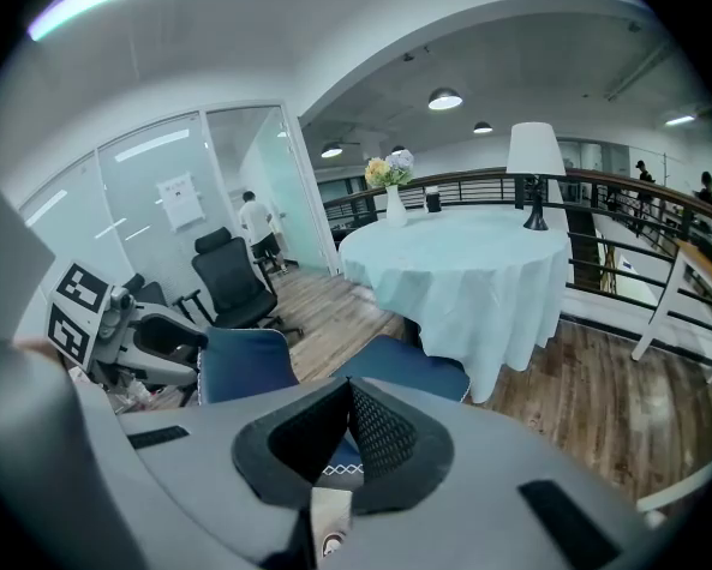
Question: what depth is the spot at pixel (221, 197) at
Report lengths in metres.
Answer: About 1.39 m.

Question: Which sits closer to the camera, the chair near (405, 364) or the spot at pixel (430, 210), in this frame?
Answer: The chair near (405, 364).

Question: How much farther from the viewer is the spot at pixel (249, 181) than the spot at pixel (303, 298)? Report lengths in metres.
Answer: About 0.86 m.

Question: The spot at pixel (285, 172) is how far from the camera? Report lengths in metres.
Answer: About 2.09 m.

